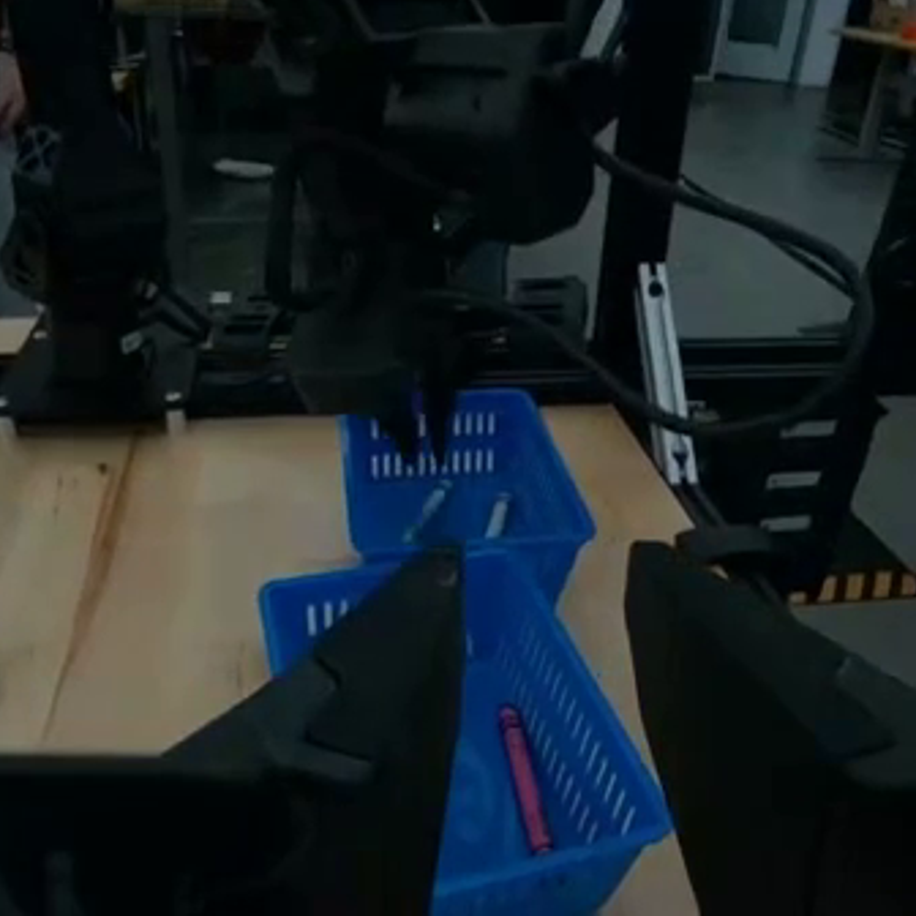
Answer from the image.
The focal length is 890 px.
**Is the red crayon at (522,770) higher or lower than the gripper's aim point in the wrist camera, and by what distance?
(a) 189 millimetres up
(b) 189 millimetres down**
b

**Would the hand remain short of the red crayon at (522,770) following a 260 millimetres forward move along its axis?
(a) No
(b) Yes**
a

